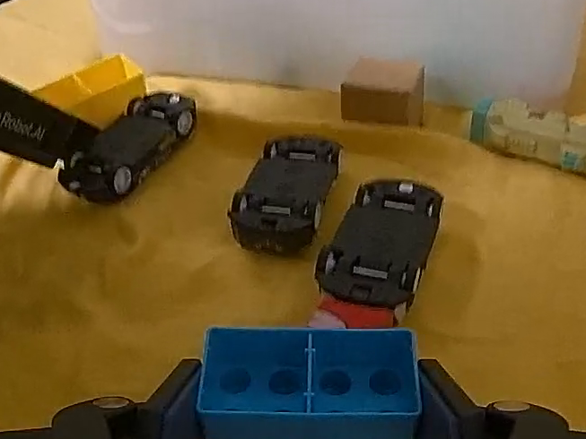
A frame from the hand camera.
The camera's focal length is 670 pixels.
(1) Can you estimate how wide the wooden block at (380, 92) actually is?
A: 2 cm B: 3 cm
Solution: B
(2) what is distance of the wooden block at (380, 92) to the camera
A: 12 cm B: 6 cm C: 27 cm
Solution: C
